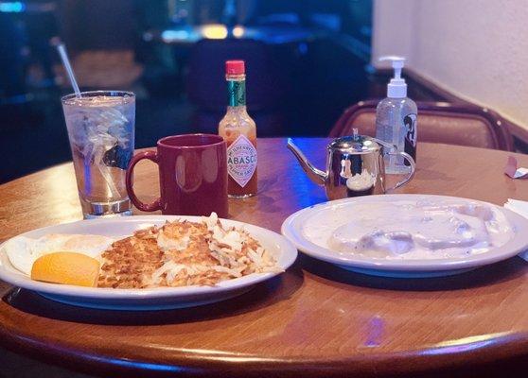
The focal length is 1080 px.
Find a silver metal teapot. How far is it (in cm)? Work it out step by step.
Pixel: (353, 166)
Opposite edges: (302, 166), (414, 166)
Size in the image = 414 - 302 = 112 px
Real size ≈ 14.1 cm
Distance from the camera = focal length · real size / size in the image = 1080 · 14.1 / 112 = 136.0 cm
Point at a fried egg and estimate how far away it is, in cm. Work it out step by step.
Pixel: (50, 245)
Opposite edges: (6, 252), (113, 240)
Size in the image = √((113 - 6)² + (252 - 240)²) = 108 px
Real size ≈ 11.3 cm
Distance from the camera = focal length · real size / size in the image = 1080 · 11.3 / 108 = 113.0 cm
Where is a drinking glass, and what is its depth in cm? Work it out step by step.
Pixel: (101, 148)
Opposite edges: (98, 91), (104, 215)
Size in the image = √((104 - 98)² + (215 - 91)²) = 124 px
Real size ≈ 15.2 cm
Distance from the camera = focal length · real size / size in the image = 1080 · 15.2 / 124 = 132.4 cm
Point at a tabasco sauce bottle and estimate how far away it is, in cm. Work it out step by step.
Pixel: (238, 134)
Opposite edges: (234, 60), (243, 197)
Size in the image = √((243 - 234)² + (197 - 60)²) = 137 px
Real size ≈ 17.7 cm
Distance from the camera = focal length · real size / size in the image = 1080 · 17.7 / 137 = 139.5 cm
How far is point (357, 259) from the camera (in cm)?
109.0
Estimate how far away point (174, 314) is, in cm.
104.6
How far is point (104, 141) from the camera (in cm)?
129.7
